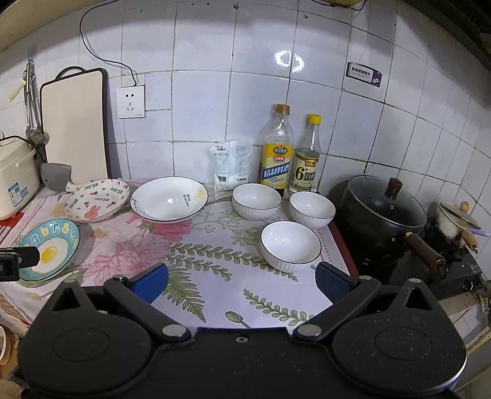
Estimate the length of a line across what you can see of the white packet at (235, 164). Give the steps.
Real size ≈ 10.4 cm
Endpoints: (213, 166), (249, 163)
Size in the image = √((249 − 213)² + (166 − 163)²) = 36 px
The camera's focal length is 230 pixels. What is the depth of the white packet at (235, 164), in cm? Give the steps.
Distance from the camera = focal length × real size / size in the image = 230 × 10.4 / 36 = 66.4 cm
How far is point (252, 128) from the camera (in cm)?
60.7
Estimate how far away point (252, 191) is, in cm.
59.6
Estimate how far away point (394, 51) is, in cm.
43.3
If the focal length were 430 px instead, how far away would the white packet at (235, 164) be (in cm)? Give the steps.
Distance from the camera = focal length × real size / size in the image = 430 × 10.4 / 36 = 124.2 cm
